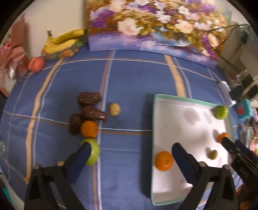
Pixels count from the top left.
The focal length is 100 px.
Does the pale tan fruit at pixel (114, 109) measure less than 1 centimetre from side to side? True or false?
false

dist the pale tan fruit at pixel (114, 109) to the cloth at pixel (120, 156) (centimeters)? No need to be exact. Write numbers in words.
nine centimetres

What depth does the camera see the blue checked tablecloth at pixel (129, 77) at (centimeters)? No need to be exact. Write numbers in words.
twenty-five centimetres

